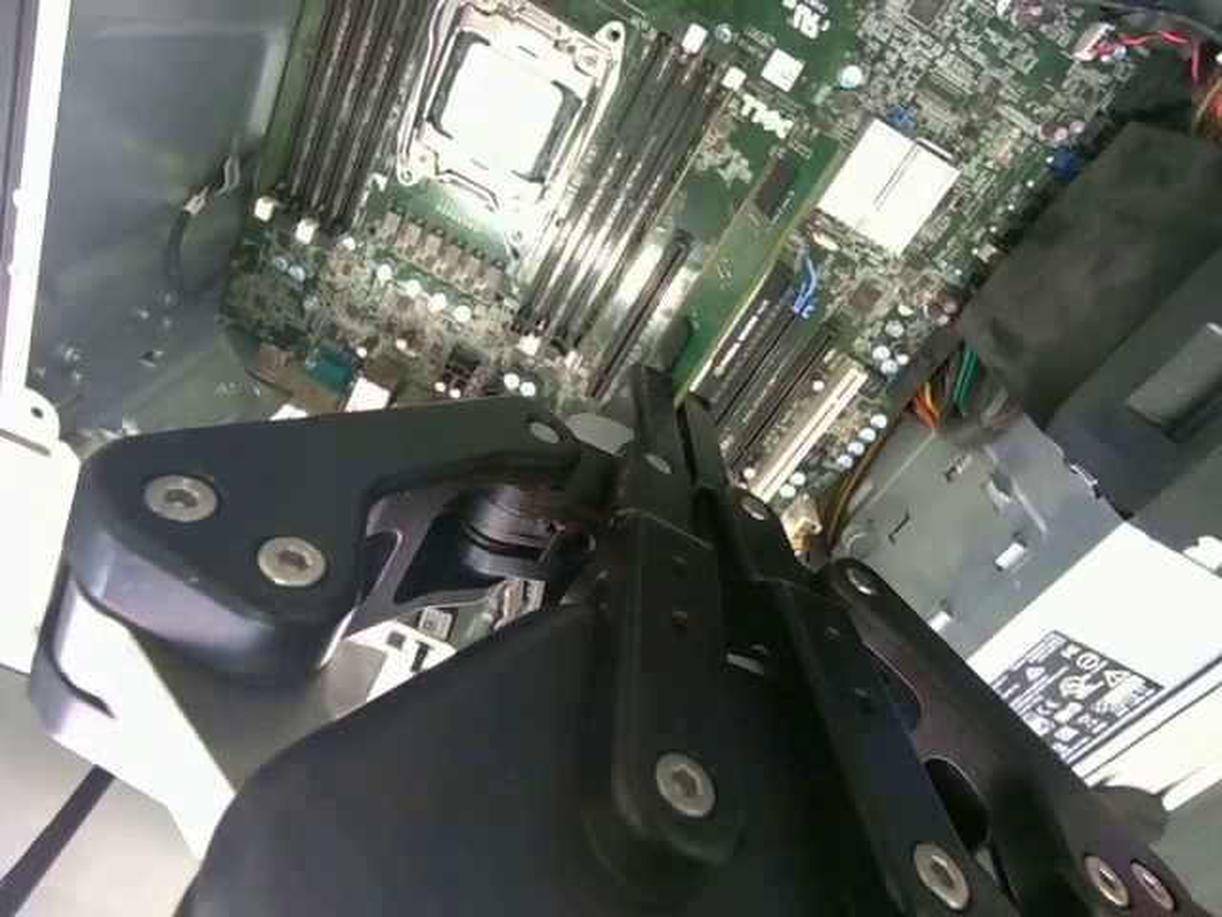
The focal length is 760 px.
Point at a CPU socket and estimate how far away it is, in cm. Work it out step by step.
Position in the image: (510, 94)
Endpoints: (413, 86), (596, 125)
Apparent span = √((596 − 413)² + (125 − 86)²) = 187 px
Real span ≈ 7.9 cm
Distance from the camera = focal length × real span / apparent span = 760 × 7.9 / 187 = 32.1 cm
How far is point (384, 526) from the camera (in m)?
0.10
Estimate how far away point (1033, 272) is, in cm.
28.9
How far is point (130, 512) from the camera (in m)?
0.07
